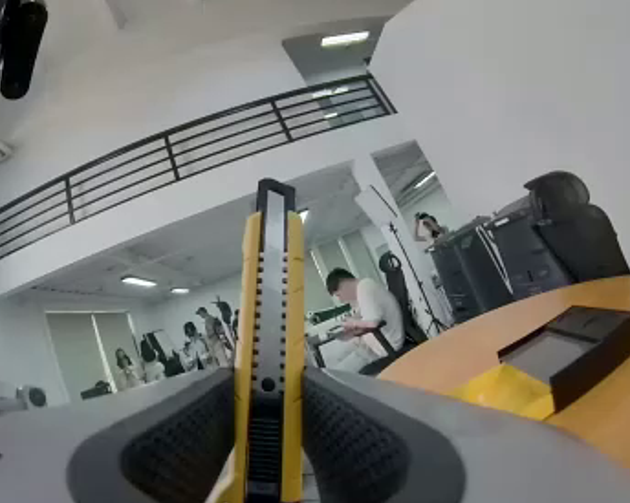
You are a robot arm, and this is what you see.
Relative to the camera, the knife at pixel (266, 366) sits at a depth of 0.1 meters.
Relative to the camera, point (33, 273) sits at a depth of 2.5 meters.
Relative to the camera, point (112, 167) sits at a depth of 3.0 meters.
Relative to the camera, point (108, 156) sits at a depth of 3.0 meters.
Relative to the camera, point (295, 92) sits at a depth of 3.6 meters.
Relative to the camera, point (385, 119) sits at a depth of 3.6 meters.
The distance from the camera to point (46, 141) is 2.8 meters.
